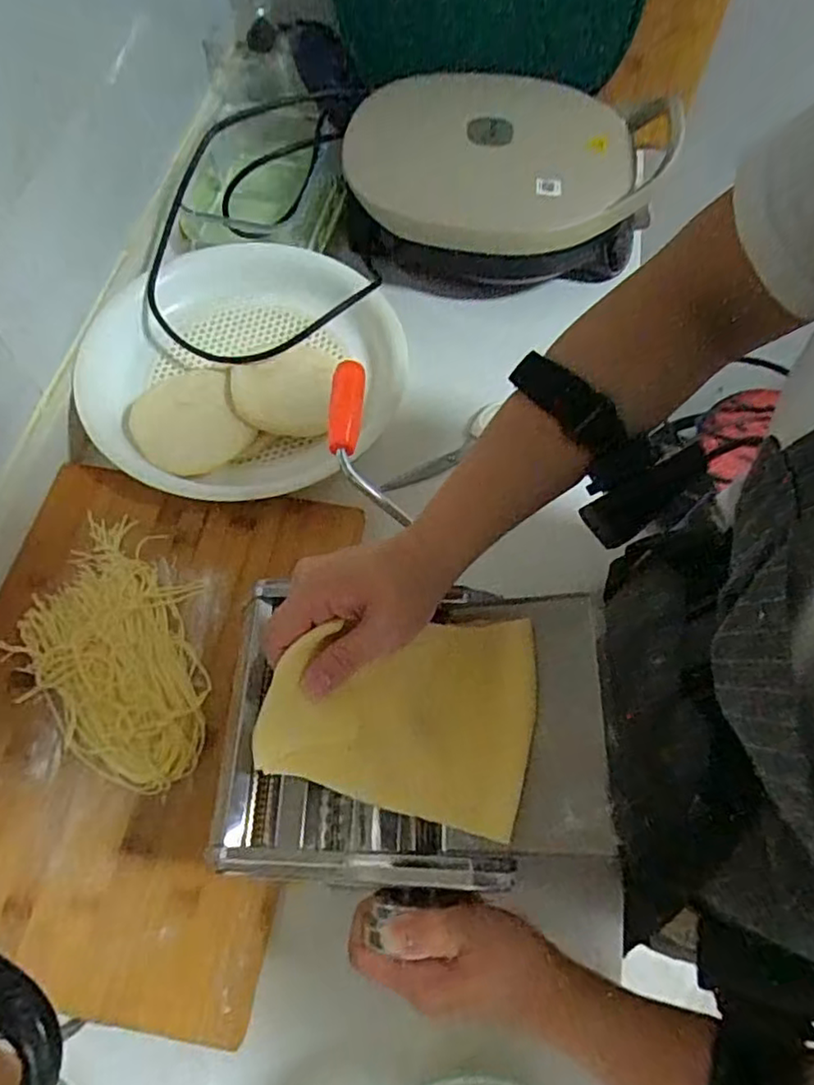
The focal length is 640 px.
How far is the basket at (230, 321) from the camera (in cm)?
61.3
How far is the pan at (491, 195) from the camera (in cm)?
70.0
